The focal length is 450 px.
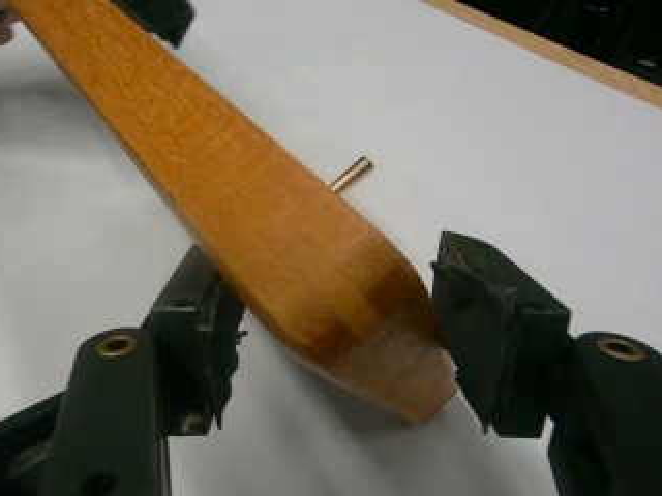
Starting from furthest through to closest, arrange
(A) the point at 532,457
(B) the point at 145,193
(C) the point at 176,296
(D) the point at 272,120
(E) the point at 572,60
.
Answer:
(E) the point at 572,60 > (D) the point at 272,120 > (B) the point at 145,193 > (A) the point at 532,457 > (C) the point at 176,296

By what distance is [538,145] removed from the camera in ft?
0.969

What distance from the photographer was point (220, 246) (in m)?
0.077

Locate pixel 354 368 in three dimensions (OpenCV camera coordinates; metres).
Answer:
(0.004, 0.021, 0.080)

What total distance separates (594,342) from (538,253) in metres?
0.167

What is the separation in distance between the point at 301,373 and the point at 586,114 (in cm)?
28.7

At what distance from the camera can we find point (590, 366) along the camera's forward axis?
6.5cm

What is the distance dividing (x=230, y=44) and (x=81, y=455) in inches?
14.76

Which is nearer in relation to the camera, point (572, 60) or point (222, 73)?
point (222, 73)

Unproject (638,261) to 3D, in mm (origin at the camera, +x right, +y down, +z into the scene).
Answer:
(148, 6, 229)

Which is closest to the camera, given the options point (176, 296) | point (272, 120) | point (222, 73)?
point (176, 296)

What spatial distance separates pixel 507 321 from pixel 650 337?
162 millimetres

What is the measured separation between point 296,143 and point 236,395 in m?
0.163

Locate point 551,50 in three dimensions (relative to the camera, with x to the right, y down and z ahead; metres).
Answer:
(0.208, -0.188, 0.444)

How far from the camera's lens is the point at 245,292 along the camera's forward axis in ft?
0.245

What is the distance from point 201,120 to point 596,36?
1.626 m

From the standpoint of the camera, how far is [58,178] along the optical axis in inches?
9.04

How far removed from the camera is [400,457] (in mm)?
150

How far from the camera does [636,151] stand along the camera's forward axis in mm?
300

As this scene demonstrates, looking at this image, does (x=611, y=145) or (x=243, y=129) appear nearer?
(x=243, y=129)

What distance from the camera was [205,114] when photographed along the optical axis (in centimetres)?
9.2

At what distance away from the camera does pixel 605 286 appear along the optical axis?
0.215m

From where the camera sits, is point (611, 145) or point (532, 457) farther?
point (611, 145)
